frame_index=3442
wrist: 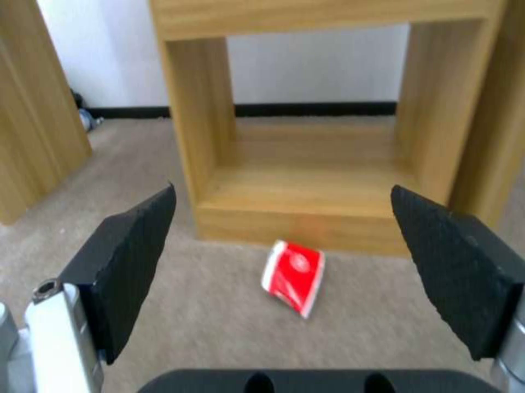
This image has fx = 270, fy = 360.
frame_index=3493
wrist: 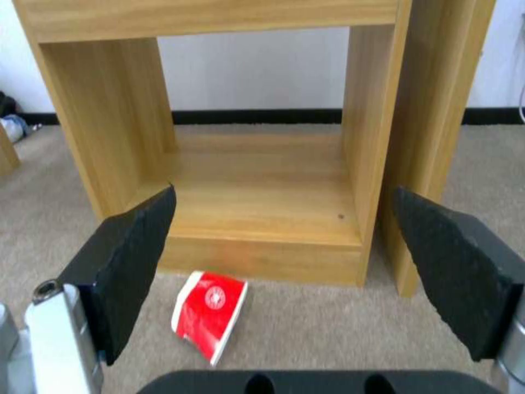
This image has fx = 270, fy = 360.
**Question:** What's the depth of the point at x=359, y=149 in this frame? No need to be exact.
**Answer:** 58 centimetres

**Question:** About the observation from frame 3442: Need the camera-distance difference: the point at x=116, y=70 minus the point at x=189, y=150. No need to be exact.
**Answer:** 65 centimetres

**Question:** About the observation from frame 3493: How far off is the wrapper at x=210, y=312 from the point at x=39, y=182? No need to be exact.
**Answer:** 87 centimetres

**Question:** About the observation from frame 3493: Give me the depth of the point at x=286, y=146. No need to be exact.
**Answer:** 82 centimetres

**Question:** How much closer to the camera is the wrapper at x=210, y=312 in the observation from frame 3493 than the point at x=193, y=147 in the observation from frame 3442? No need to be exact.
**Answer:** 16 centimetres

